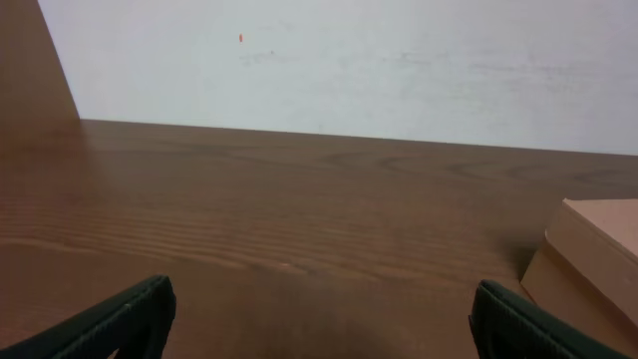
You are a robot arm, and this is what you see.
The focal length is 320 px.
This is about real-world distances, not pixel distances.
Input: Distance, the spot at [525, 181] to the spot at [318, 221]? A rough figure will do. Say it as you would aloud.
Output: thirty-four centimetres
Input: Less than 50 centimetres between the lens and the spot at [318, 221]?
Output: yes
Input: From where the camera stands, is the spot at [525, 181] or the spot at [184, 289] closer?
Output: the spot at [184, 289]
